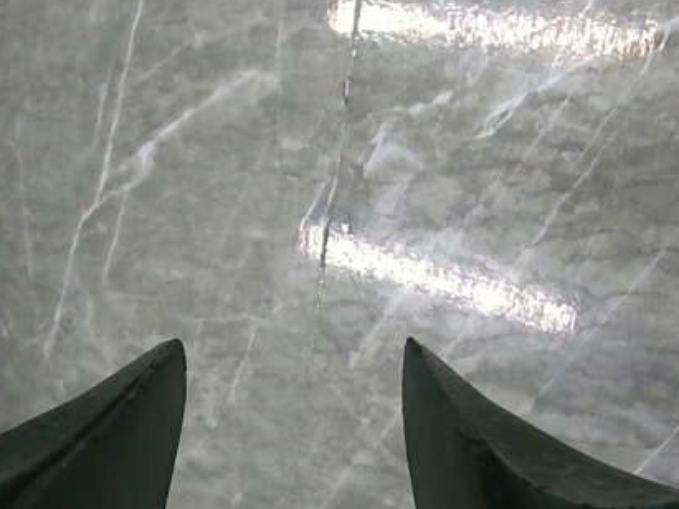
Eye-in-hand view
- what depth is pixel x=516, y=458 at
- Roughly 3.2 in.
- From where this photo was taken, how far away is pixel x=164, y=394?
- Roughly 5.0 in.
- I want to know how far pixel x=56, y=81 is from the camera.
- Roughly 14.0 in.
- Which is further off, pixel x=228, y=50 or pixel x=103, y=298?
- Pixel x=103, y=298.
- distance camera pixel x=85, y=344
- Roughly 15.1 in.
